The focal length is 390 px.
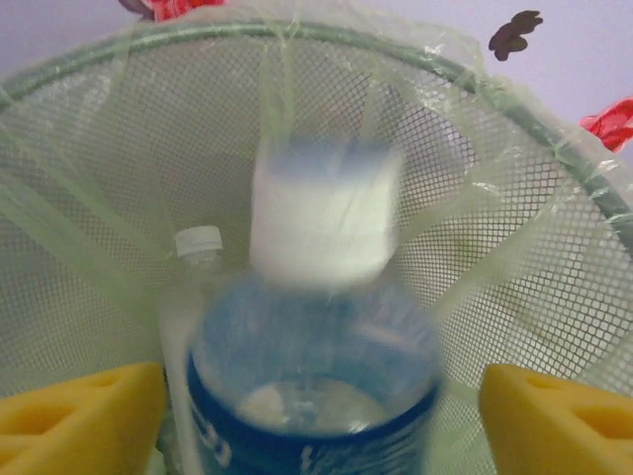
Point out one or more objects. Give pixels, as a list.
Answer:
- blue-labelled bottle (312, 376)

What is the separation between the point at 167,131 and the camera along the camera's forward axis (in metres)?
0.200

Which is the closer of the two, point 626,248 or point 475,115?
point 626,248

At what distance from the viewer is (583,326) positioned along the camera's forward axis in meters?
0.148

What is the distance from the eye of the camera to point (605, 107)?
1.208ft

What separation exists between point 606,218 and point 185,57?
0.188 m

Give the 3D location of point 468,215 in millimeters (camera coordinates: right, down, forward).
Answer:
(74, -11, 190)

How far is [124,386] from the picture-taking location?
0.266 ft

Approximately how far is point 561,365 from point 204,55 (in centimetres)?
20.9

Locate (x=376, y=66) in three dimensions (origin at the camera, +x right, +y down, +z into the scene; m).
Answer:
(0.029, -0.082, 0.186)

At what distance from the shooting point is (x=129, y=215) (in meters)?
0.217

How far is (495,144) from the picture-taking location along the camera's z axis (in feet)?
0.556

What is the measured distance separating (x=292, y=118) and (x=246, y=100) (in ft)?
0.087

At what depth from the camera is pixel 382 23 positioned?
0.590 feet

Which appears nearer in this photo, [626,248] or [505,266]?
[626,248]

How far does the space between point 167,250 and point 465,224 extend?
18.3 cm

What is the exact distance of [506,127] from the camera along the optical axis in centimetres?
16.5

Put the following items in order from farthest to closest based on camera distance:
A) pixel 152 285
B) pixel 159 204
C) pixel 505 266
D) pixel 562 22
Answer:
pixel 562 22 → pixel 152 285 → pixel 159 204 → pixel 505 266
